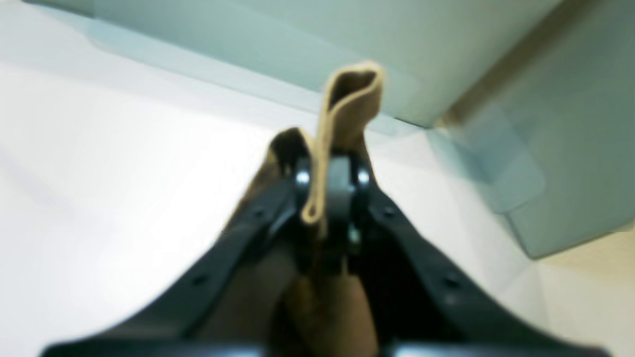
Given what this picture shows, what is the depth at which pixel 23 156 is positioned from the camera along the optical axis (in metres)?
0.30

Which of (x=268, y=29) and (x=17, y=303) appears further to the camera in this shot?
(x=268, y=29)

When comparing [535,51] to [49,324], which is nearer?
[49,324]

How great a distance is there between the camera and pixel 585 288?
0.59 metres

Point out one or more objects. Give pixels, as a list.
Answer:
- t-shirt (346, 107)

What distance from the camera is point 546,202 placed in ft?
1.88

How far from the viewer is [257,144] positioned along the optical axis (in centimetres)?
42.8

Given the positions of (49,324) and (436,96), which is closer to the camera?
(49,324)

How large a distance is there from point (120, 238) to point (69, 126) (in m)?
0.15

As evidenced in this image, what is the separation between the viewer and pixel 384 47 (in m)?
0.52

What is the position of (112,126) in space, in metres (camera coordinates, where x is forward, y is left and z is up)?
(0.354, 0.240, 0.060)

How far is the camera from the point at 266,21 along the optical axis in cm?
45.7

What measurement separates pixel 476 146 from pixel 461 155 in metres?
0.08

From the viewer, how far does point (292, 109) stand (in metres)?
0.50

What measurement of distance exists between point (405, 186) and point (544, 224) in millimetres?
307

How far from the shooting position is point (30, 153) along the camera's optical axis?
30.2 cm

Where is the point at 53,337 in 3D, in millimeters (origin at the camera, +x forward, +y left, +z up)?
(231, 208, -125)

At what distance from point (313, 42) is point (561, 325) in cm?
64.8
